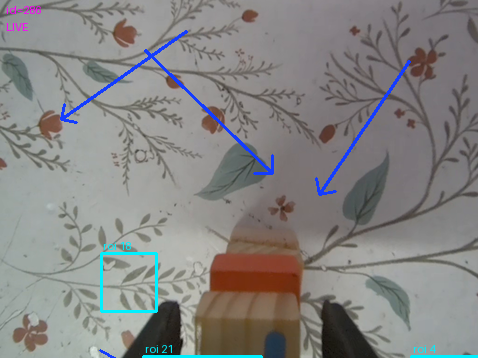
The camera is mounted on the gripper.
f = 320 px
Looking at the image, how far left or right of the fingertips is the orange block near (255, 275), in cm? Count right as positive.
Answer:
+0.3
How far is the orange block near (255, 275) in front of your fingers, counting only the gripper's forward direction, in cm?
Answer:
1.0
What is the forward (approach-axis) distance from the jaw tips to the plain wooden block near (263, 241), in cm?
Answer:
3.9
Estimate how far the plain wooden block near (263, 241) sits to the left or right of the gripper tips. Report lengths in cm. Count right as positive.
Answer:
+0.7
